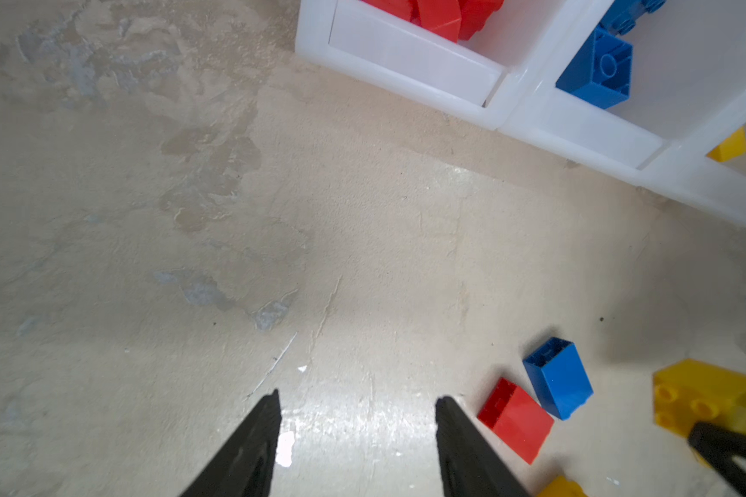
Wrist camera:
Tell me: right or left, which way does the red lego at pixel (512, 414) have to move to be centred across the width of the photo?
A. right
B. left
B.
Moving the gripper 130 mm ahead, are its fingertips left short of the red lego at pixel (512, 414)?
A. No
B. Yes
A.
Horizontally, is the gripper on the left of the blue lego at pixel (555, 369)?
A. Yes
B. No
A.
